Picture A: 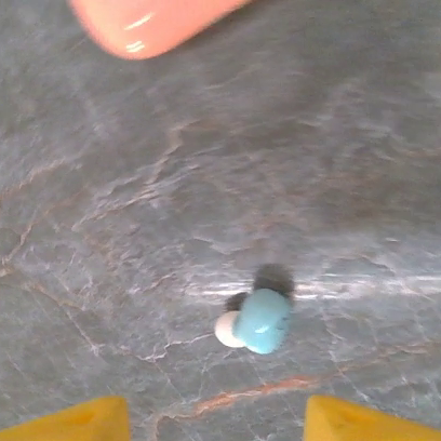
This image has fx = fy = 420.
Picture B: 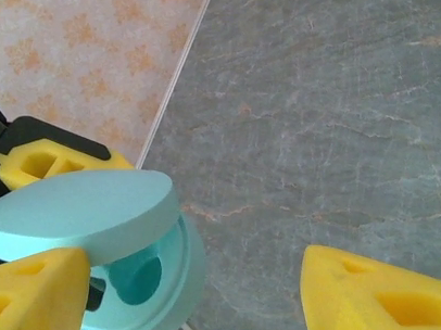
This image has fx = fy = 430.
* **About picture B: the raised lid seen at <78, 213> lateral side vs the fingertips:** Left.
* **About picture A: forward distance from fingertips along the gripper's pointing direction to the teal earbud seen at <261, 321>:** 39 millimetres.
